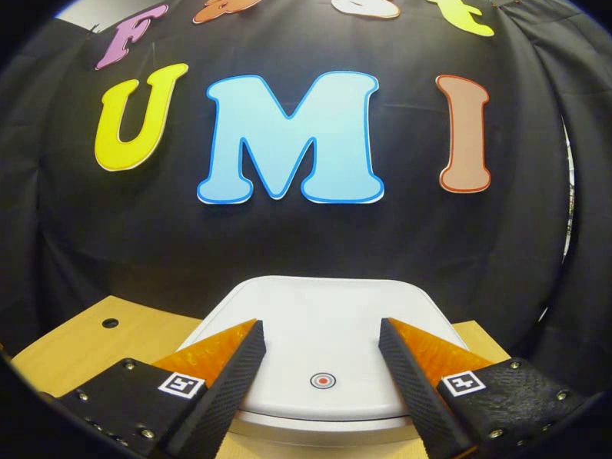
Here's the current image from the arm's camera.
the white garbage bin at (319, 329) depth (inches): 6.9
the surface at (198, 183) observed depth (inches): 17.4
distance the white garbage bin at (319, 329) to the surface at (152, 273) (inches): 20.6
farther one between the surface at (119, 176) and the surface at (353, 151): surface at (119, 176)
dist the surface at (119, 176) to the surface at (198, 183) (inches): 9.7
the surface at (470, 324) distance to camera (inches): 19.8
